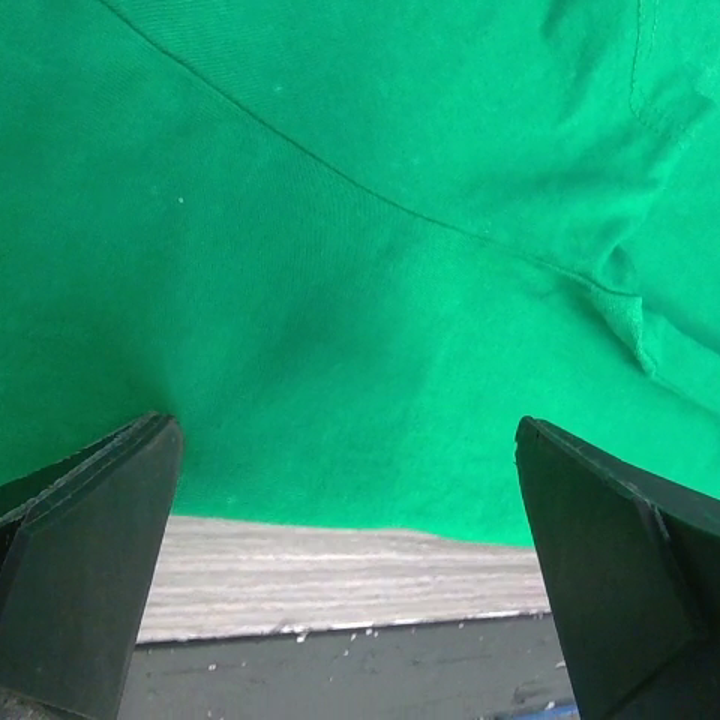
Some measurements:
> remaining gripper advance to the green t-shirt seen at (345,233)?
about 1.8 inches
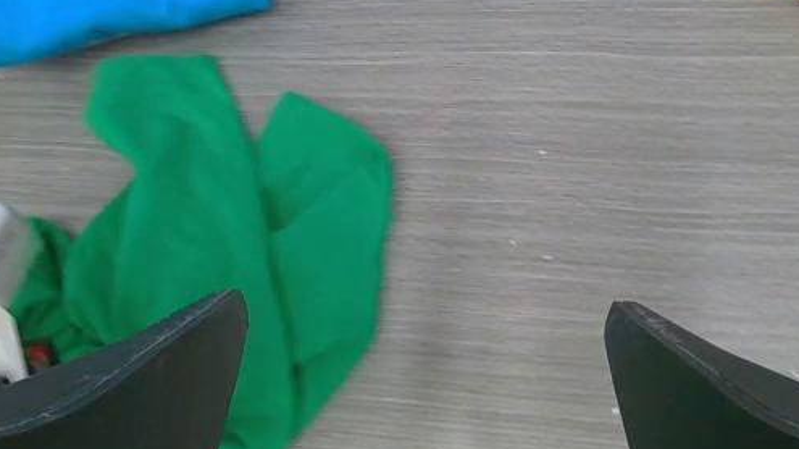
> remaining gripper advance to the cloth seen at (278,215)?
about 7.0 inches
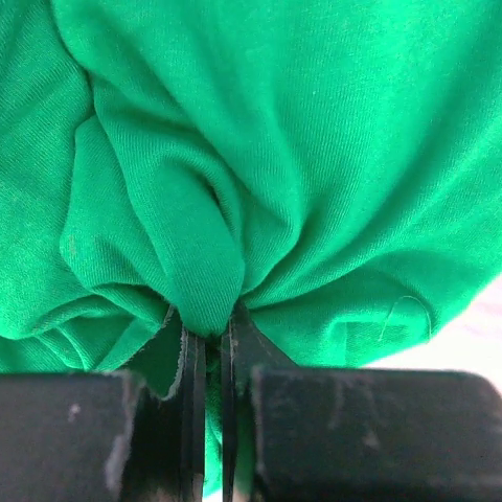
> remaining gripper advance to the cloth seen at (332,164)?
about 0.8 inches
